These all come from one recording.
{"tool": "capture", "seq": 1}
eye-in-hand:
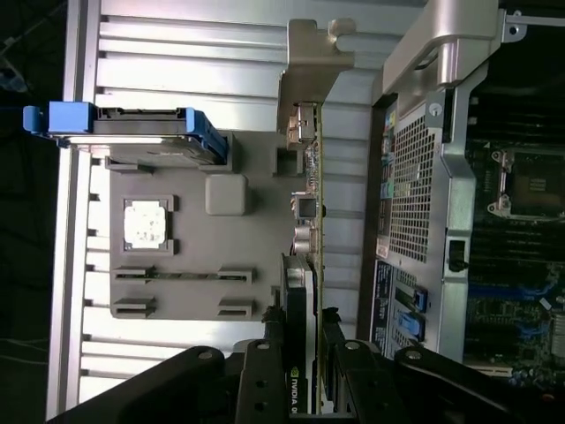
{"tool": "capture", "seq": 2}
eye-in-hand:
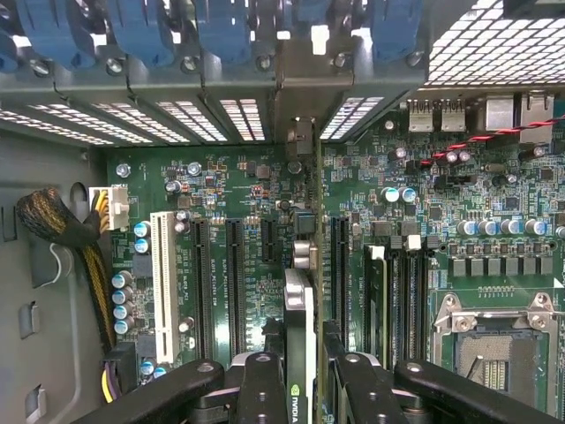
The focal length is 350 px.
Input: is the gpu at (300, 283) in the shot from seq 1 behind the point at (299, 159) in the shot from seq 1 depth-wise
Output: no
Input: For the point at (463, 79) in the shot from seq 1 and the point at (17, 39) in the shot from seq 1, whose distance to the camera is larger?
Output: the point at (17, 39) in the shot from seq 1
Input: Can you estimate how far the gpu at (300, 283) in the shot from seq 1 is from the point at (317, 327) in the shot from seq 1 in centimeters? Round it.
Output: 2 cm
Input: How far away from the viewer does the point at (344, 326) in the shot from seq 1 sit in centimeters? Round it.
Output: 39 cm
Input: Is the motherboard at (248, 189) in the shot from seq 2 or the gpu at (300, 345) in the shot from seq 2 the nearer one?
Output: the gpu
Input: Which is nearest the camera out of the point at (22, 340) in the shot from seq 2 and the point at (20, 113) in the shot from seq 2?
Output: the point at (20, 113) in the shot from seq 2
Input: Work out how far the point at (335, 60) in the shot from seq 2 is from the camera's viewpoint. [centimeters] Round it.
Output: 9 cm
